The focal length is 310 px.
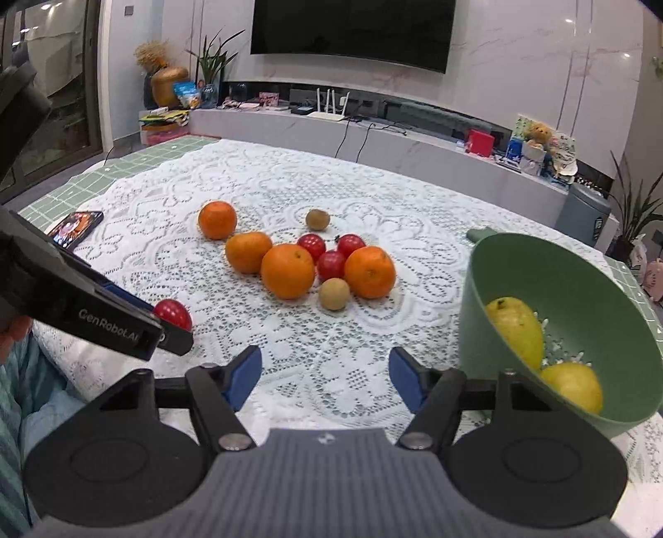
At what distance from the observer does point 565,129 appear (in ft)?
3.979

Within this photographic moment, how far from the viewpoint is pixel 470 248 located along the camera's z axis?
37.8 centimetres

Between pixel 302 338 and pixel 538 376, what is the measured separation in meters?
0.168

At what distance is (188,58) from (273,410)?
2.595 meters

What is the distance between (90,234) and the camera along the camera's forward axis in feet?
1.046

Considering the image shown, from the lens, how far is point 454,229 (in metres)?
0.413

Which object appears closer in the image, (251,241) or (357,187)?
(251,241)

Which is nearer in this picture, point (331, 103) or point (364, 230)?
point (364, 230)

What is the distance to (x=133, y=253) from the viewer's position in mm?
297

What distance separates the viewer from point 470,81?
1.321 metres

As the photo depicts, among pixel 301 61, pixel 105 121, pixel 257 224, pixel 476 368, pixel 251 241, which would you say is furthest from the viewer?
pixel 105 121

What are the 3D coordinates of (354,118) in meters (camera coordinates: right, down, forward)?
(0.163, -0.935, 1.636)

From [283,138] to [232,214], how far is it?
1.570 metres

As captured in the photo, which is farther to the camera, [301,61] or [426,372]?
[301,61]

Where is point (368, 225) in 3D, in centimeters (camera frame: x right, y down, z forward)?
(5.2, -6.7, 38.3)

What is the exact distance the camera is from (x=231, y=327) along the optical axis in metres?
0.235

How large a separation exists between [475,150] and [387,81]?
2.103 feet

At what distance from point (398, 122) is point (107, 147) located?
7.690ft

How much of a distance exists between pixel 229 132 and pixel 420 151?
121.0cm

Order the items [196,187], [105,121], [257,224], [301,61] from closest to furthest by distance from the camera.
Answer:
1. [257,224]
2. [196,187]
3. [301,61]
4. [105,121]

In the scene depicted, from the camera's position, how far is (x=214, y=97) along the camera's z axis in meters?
1.856

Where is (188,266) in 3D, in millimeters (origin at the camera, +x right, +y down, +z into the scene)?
(-138, -12, 289)

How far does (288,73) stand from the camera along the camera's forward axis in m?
1.684
